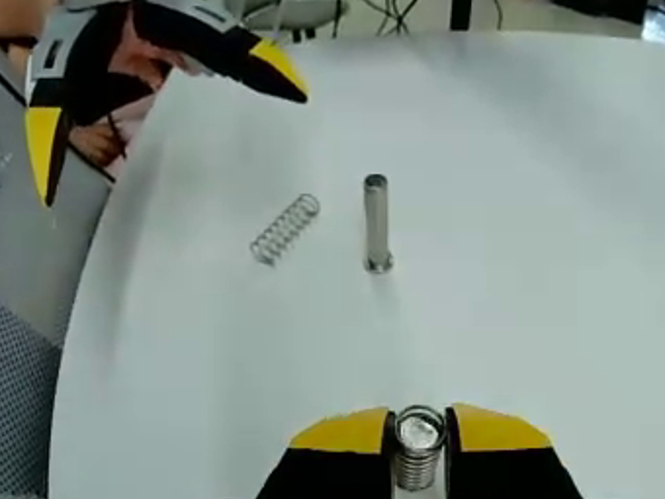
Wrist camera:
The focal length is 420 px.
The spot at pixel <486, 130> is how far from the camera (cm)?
The camera is 32.8 centimeters from the spot at pixel <486, 130>.

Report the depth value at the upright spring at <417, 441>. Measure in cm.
Somewhere near 11.1 centimeters.

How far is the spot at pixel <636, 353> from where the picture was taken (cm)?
Somewhere near 16.7 centimeters.

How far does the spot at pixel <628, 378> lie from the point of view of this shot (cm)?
Approximately 15.8 centimeters.

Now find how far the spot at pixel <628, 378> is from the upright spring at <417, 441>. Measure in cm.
My estimate is 12.8 centimeters.

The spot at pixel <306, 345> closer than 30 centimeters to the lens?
Yes

